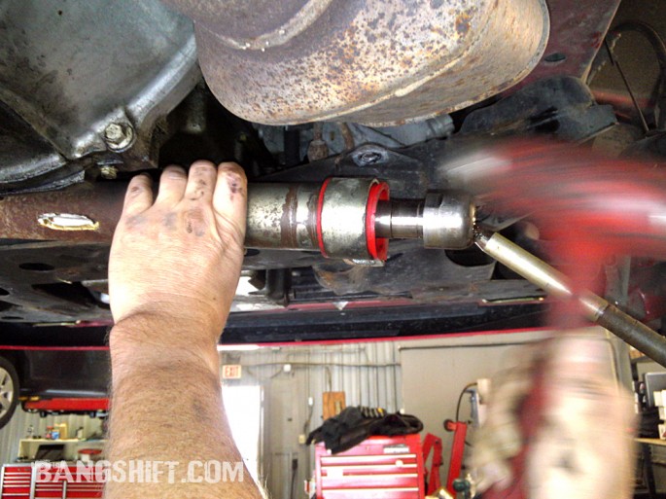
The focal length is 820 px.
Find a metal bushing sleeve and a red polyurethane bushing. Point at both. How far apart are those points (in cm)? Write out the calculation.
Metal bushing sleeve: pixel (344, 218), depth: about 65.1 cm
Red polyurethane bushing: pixel (370, 215), depth: about 65.1 cm
Offset in the image plane: about 2.1 cm
Depth offset = 65.1 - 65.1 = 0.0 cm
Straight-line distance = sqrt(offset in the image plane^2 + depth offset^2) = sqrt(2.1^2 + 0.0^2) = 2.1 cm
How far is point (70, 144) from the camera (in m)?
0.725
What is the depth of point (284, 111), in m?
0.597
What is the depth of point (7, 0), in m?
0.634
